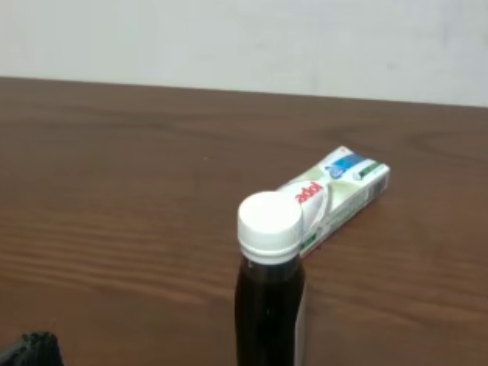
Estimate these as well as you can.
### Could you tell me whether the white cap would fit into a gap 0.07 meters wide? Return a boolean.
True

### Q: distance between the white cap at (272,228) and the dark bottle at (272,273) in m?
0.023

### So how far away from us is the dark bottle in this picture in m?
0.234

